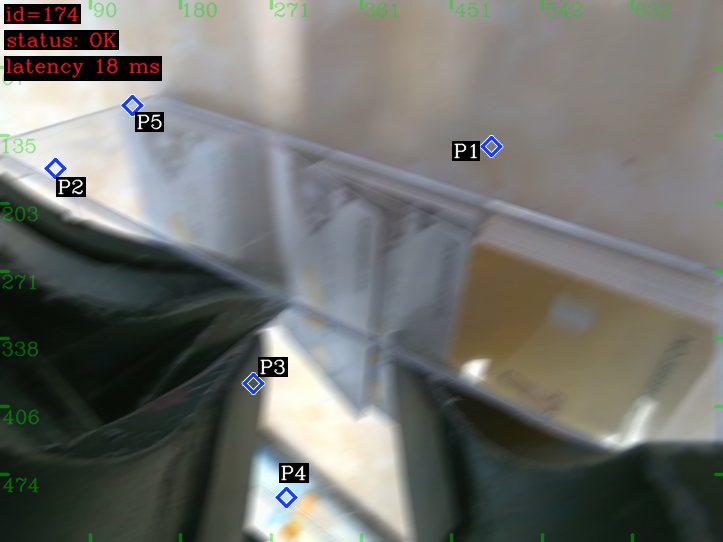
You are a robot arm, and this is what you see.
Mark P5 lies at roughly 18.8 cm from the camera.
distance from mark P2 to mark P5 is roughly 9.9 cm
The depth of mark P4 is 29.0 cm.
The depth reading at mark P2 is 25.3 cm.
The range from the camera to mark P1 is 12.3 cm.
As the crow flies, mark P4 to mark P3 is 20.2 cm.
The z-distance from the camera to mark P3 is 12.0 cm.
